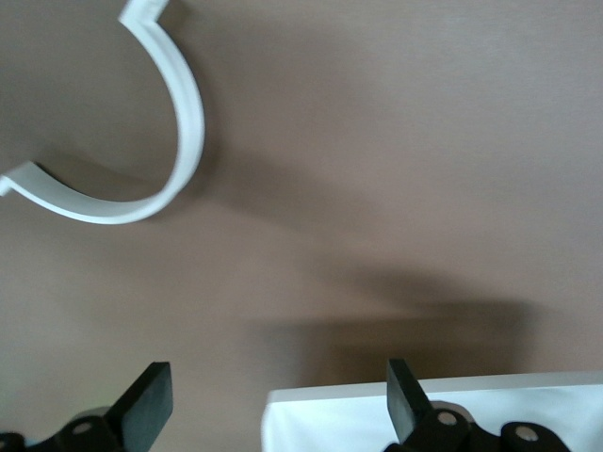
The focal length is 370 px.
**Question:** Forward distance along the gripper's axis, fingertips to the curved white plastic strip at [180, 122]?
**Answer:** about 8.1 centimetres

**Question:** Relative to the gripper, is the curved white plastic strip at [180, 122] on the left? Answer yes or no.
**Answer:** yes

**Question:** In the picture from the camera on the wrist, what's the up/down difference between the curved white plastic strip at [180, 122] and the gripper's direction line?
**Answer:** up 12.5 centimetres

